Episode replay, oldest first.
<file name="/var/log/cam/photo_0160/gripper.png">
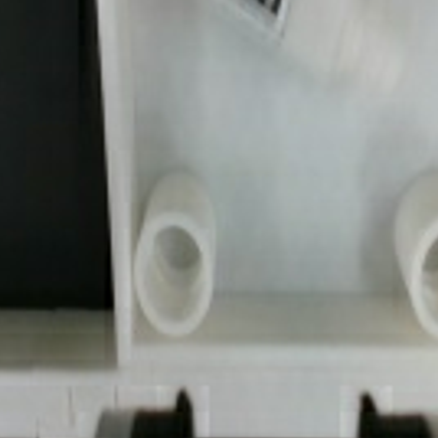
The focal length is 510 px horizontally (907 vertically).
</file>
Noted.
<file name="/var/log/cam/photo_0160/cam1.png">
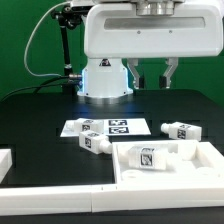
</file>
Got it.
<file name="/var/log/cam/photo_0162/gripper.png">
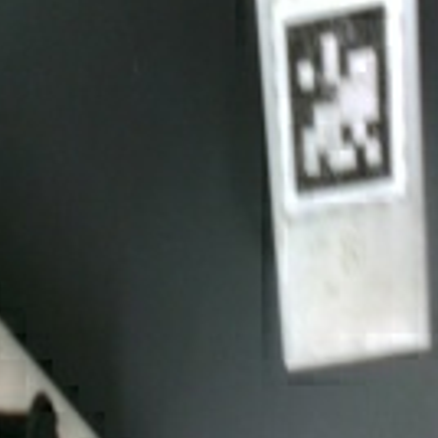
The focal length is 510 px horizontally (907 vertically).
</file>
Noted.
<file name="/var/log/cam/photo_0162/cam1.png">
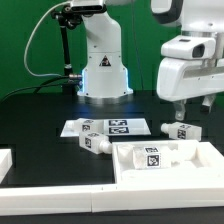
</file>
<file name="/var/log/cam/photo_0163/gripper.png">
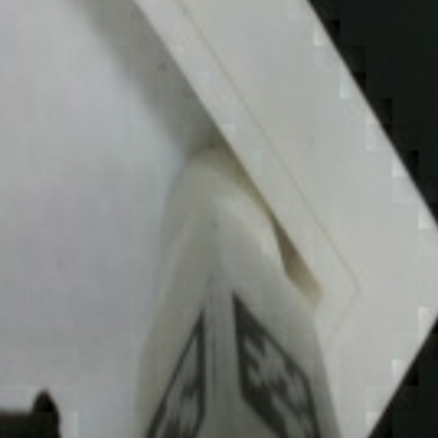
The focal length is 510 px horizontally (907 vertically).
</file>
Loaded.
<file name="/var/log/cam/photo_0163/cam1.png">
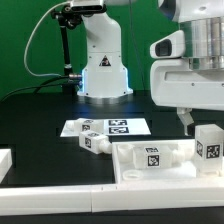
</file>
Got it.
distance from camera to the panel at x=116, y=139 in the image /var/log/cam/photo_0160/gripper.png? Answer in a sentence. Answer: The camera is separated from the panel at x=116, y=139 in the image /var/log/cam/photo_0160/gripper.png by 20.4 centimetres.
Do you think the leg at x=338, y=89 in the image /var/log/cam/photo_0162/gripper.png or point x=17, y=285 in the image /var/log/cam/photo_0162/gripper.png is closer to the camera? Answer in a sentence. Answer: Between point x=17, y=285 in the image /var/log/cam/photo_0162/gripper.png and the leg at x=338, y=89 in the image /var/log/cam/photo_0162/gripper.png, the nearer to the camera turns out to be the leg at x=338, y=89 in the image /var/log/cam/photo_0162/gripper.png.
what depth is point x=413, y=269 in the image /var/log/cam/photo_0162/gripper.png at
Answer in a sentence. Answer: The estimated depth of point x=413, y=269 in the image /var/log/cam/photo_0162/gripper.png from the camera is 10.5 centimetres.
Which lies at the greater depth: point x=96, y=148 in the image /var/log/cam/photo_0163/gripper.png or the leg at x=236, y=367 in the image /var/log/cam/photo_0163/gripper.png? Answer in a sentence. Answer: Seen from the camera, of point x=96, y=148 in the image /var/log/cam/photo_0163/gripper.png and the leg at x=236, y=367 in the image /var/log/cam/photo_0163/gripper.png the further one is point x=96, y=148 in the image /var/log/cam/photo_0163/gripper.png.
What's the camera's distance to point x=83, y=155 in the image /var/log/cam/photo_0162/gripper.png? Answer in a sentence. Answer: Point x=83, y=155 in the image /var/log/cam/photo_0162/gripper.png has a depth from the camera of 13.9 centimetres.
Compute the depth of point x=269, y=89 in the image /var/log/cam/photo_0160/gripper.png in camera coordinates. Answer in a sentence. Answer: From where the picture was taken, point x=269, y=89 in the image /var/log/cam/photo_0160/gripper.png is about 22.1 centimetres away.
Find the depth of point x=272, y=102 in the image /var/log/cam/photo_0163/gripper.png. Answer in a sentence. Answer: The camera's distance to point x=272, y=102 in the image /var/log/cam/photo_0163/gripper.png comes out to 12.5 centimetres.
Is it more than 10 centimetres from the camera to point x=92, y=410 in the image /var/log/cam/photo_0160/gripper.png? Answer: Yes.
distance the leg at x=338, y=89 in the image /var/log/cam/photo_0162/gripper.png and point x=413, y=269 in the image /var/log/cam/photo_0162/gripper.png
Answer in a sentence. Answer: The distance separating the leg at x=338, y=89 in the image /var/log/cam/photo_0162/gripper.png and point x=413, y=269 in the image /var/log/cam/photo_0162/gripper.png is roughly 2.6 centimetres.
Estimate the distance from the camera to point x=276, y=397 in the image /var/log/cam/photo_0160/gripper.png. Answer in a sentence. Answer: Looking through the camera, point x=276, y=397 in the image /var/log/cam/photo_0160/gripper.png is about 22.7 centimetres away.
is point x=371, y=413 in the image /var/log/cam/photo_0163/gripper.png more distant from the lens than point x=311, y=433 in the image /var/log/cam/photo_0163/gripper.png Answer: Yes.
